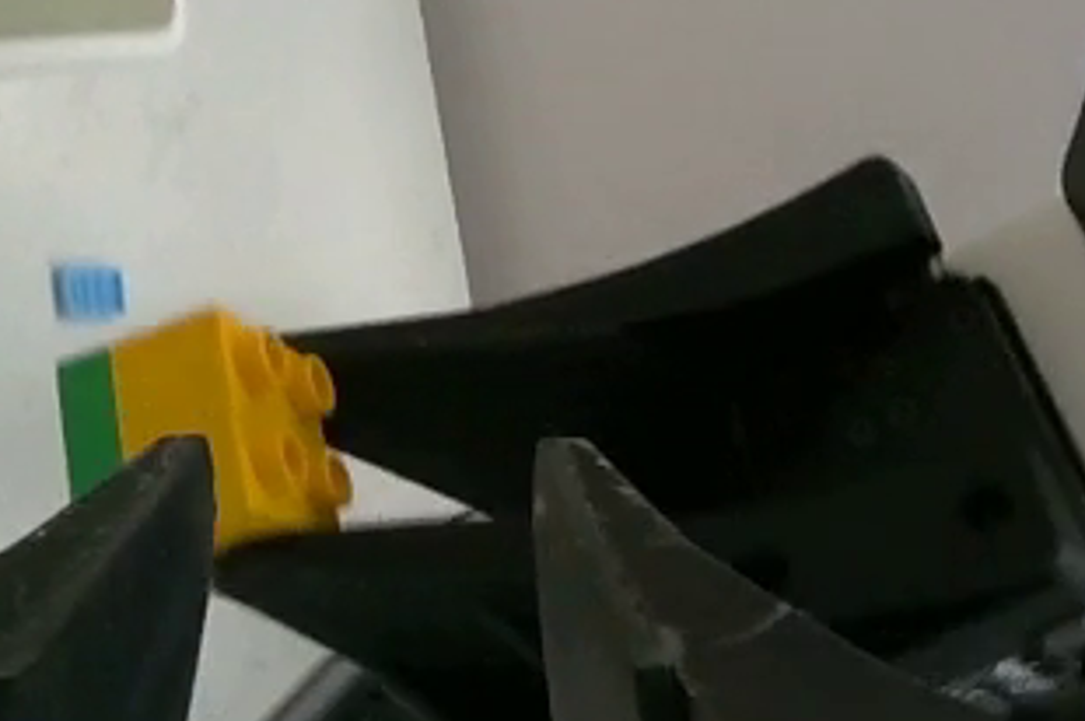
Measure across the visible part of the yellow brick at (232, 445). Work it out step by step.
Physical size ≈ 3.5 cm
Endpoints: (207, 312), (251, 538)
Size in pixels = sqrt((251 - 207)^2 + (538 - 312)^2) = 230 px
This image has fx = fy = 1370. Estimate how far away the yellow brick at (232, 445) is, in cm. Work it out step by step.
Distance = focal length * physical size / size in pixels = 1370 * 3.5 / 230 = 20.8 cm
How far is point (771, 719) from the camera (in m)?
0.073
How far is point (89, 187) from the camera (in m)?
0.456
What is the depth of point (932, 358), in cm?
23.0
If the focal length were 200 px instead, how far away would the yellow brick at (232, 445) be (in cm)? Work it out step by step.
Distance = focal length * physical size / size in pixels = 200 * 3.5 / 230 = 3.0 cm
